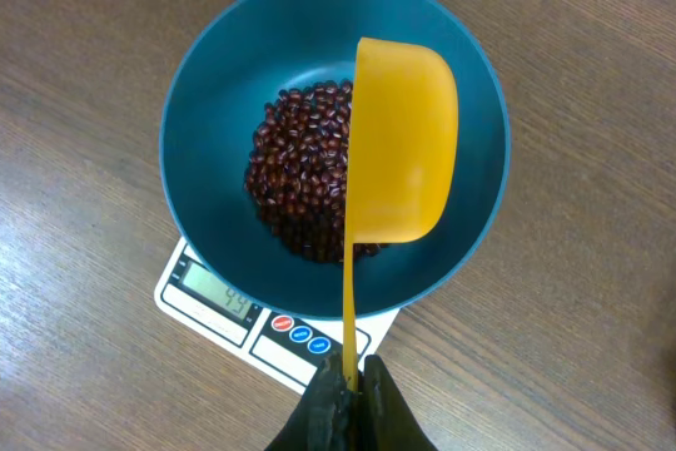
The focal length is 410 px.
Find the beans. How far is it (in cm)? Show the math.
Location: (293, 164)
Edges: (291, 253), (301, 88)
Apparent span = sqrt((301 - 291)**2 + (253 - 88)**2) = 165 px
Physical span ~ 10.5 cm
Depth = focal length * physical span / apparent span = 410 * 10.5 / 165 = 26.1 cm
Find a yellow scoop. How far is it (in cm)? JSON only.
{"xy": [399, 139], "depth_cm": 11.4}
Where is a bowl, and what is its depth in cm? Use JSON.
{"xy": [205, 114], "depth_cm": 22.2}
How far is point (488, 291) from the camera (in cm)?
29.2
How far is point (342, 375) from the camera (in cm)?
8.0
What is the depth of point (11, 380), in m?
0.302
